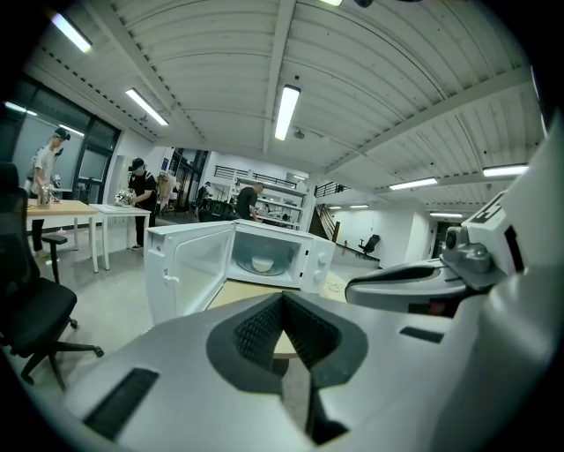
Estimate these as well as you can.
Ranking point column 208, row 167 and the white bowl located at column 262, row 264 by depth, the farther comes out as point column 208, row 167.
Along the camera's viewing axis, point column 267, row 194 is 389cm out.
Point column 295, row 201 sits 400cm from the camera.
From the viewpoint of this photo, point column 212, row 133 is 292cm away.
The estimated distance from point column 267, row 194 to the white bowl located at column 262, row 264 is 349cm.
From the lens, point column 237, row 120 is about 232cm away.
